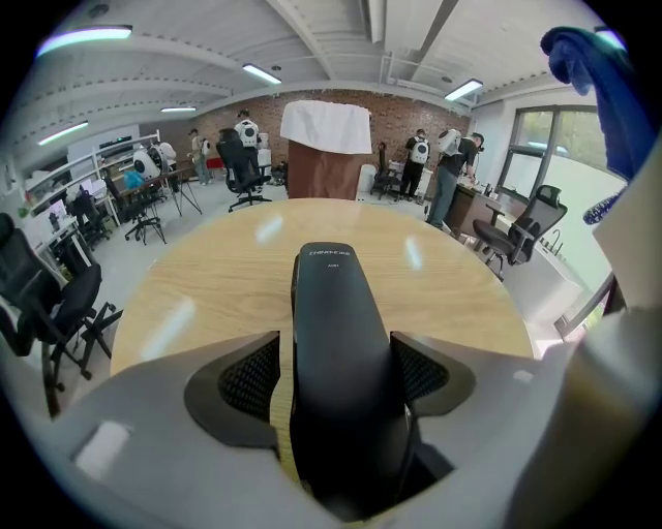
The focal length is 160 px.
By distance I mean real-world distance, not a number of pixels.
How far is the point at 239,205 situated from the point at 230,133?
1073mm

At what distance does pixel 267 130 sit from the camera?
318.7cm

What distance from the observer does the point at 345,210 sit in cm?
37.8

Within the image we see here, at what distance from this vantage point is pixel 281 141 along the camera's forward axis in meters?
3.31

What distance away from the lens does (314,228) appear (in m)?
0.29

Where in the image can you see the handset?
(336, 320)

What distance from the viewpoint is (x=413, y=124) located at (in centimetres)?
265.3

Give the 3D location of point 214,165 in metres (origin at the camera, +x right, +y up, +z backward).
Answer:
(-3.504, 2.787, -3.515)

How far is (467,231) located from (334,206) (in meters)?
2.09

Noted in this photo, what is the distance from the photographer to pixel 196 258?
0.659 feet

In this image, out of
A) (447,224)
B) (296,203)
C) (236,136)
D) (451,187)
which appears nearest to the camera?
(296,203)

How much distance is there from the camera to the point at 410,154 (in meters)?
2.64

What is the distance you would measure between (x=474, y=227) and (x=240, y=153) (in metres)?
2.66

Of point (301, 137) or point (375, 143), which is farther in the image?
point (375, 143)

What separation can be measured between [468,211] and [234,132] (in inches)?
113.74

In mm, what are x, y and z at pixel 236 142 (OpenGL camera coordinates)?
(-1120, 1362, -1365)

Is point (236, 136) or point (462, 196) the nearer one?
point (236, 136)

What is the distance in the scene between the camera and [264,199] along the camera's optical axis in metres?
2.13
